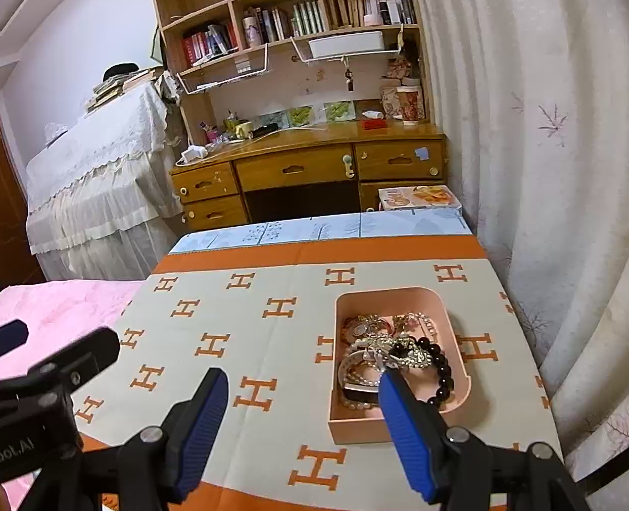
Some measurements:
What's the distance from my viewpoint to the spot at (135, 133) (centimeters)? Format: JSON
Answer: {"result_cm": 126.9}
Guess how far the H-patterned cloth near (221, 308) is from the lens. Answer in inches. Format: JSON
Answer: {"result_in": 18.4}
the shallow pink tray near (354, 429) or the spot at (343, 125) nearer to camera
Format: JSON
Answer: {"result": "shallow pink tray near (354, 429)"}
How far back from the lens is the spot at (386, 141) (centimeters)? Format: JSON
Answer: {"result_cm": 107.2}
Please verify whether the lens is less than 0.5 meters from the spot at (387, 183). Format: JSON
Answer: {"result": false}
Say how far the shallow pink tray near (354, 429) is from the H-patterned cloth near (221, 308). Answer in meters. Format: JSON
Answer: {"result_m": 0.304}
